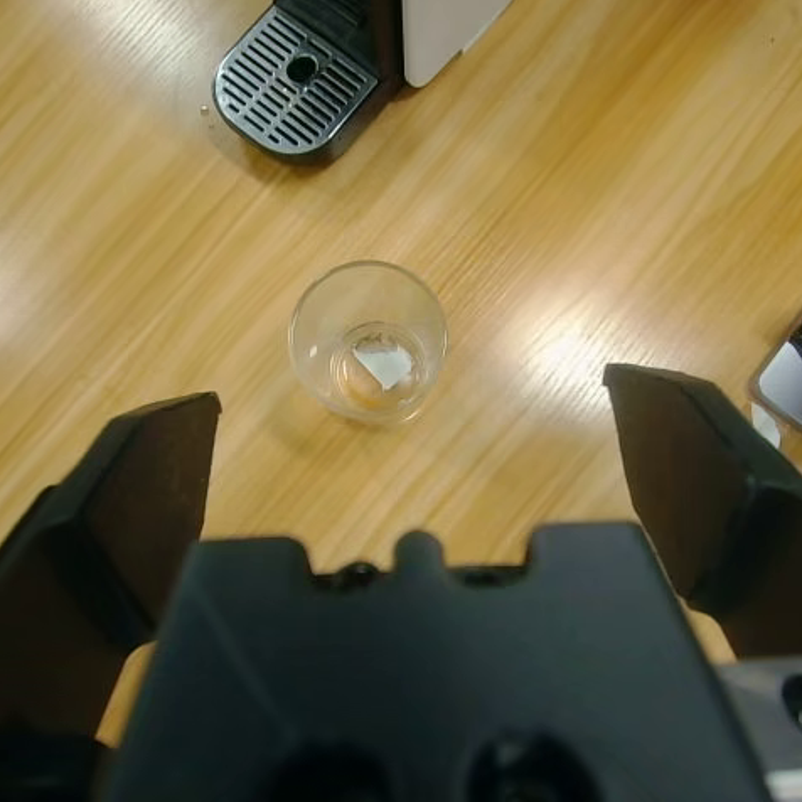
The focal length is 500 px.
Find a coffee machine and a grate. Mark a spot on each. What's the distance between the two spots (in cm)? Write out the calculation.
Coffee machine: at (317, 68), depth ~ 29.2 cm
Grate: at (287, 86), depth ~ 29.1 cm
Offset across the image ~ 2.1 cm
Depth offset = 29.2 - 29.1 = 0.1 cm
Total distance = sqrt(offset across the image**2 + depth offset**2) = sqrt(2.1**2 + 0.1**2) = 2.1 cm
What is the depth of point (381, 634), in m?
0.049
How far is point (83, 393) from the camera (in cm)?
30.3
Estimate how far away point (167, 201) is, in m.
0.312
